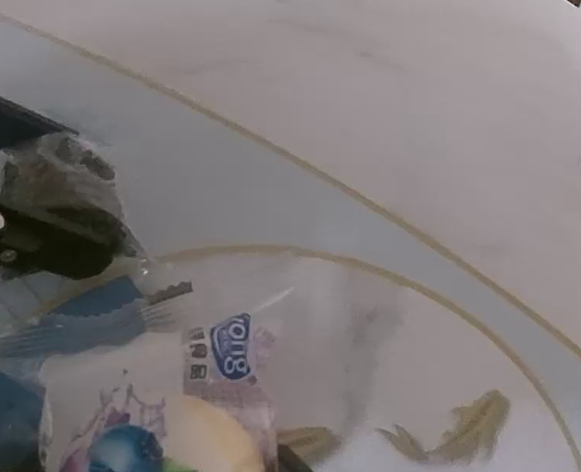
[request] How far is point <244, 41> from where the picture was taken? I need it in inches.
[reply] About 11.2 inches.
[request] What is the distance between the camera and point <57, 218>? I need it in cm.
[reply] About 15.6 centimeters.
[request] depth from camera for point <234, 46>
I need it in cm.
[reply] About 28.0 centimeters.
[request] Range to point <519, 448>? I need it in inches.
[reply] About 7.6 inches.
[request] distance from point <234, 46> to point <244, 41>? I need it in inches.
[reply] About 0.3 inches.
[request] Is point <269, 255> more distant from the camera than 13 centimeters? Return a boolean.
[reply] True
